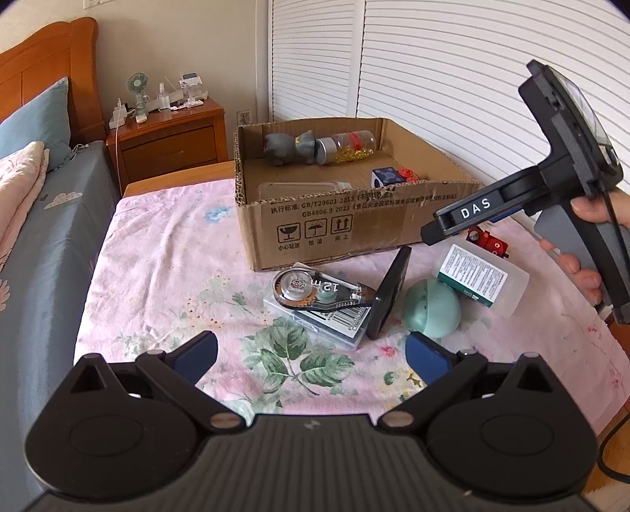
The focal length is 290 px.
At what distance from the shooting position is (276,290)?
0.240 metres

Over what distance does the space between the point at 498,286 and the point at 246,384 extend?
21.0 centimetres

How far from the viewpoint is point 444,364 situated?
9.6 cm

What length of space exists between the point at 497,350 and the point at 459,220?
131 millimetres

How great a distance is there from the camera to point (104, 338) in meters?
0.214

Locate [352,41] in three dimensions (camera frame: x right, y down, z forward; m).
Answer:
(0.121, -0.648, 0.664)

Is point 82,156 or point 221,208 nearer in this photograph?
point 221,208

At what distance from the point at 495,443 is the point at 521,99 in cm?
57.1

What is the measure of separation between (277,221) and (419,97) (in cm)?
56.3

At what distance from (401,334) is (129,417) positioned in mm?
214

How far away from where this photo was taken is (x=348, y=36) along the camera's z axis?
683 mm

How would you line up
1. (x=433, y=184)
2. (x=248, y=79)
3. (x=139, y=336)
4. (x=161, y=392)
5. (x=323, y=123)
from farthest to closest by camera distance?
(x=248, y=79) > (x=323, y=123) > (x=433, y=184) > (x=139, y=336) > (x=161, y=392)

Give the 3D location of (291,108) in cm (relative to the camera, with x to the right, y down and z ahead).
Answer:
(-8.9, -71.3, 120.2)

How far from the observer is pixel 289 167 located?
1.353 ft

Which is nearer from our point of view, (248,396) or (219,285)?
(248,396)

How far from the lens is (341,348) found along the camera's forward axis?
22.3cm

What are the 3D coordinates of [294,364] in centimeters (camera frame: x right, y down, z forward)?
(-1.2, 7.4, 21.1)

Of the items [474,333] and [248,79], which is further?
[248,79]

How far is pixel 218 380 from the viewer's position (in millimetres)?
199

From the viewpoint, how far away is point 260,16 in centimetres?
104.1

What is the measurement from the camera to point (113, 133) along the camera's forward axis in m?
0.852

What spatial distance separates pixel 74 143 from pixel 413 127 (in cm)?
125.3

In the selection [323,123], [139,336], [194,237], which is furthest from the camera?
[323,123]
